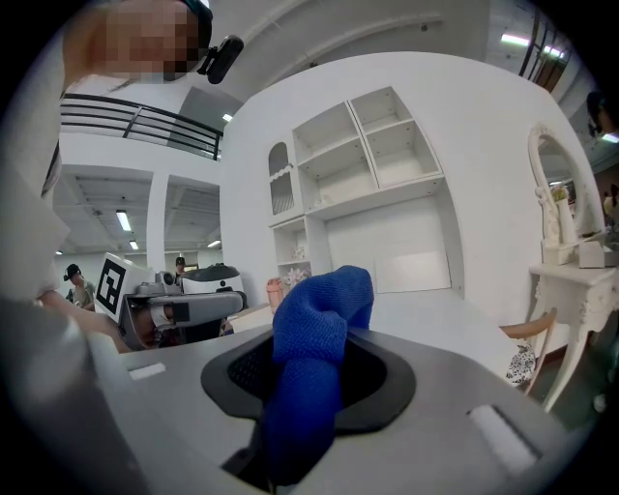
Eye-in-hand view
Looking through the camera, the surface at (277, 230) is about ninety-nine centimetres away.
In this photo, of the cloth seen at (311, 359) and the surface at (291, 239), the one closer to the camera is the cloth seen at (311, 359).
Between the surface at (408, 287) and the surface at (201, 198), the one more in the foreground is the surface at (408, 287).
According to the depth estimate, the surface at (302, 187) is eighty-three centimetres from the camera.
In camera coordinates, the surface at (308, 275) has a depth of eighty-six centimetres.
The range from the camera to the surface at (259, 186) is one hundred thirty-nine centimetres.
